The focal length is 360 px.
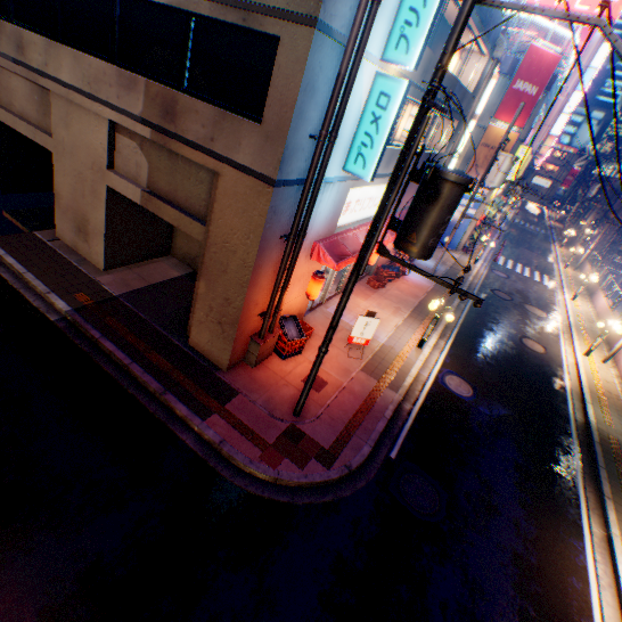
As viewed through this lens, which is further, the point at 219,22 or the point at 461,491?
the point at 461,491

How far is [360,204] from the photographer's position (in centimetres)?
1390

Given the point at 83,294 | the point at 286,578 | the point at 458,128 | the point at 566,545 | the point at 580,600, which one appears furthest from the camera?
the point at 458,128

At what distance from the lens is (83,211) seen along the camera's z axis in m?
12.5

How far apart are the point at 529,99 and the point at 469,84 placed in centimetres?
881

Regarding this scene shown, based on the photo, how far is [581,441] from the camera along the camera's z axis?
14058 millimetres

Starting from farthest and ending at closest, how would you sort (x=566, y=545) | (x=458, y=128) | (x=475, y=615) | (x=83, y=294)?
(x=458, y=128) → (x=83, y=294) → (x=566, y=545) → (x=475, y=615)

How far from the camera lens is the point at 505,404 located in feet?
47.5

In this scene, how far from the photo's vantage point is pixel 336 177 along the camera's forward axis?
10.4 metres

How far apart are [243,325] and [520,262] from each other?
106ft

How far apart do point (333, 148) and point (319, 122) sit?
2.24ft

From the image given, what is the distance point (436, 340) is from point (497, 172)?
30.4 feet

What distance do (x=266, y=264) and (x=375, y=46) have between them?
5878 millimetres

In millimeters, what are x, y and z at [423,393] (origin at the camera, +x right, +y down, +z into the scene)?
(3949, 2909, 13418)

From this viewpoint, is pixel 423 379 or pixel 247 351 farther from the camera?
pixel 423 379

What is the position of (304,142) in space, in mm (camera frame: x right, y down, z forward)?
(-168, -3834, 8116)

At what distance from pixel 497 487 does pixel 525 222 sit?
187 feet

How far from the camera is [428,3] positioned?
8177 mm

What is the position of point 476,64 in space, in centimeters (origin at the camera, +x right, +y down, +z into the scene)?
(815, -1228, 1802)

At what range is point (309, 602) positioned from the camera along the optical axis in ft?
23.1

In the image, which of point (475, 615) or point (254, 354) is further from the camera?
point (254, 354)

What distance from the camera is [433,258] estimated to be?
87.9ft

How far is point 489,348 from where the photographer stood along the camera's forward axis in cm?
1804
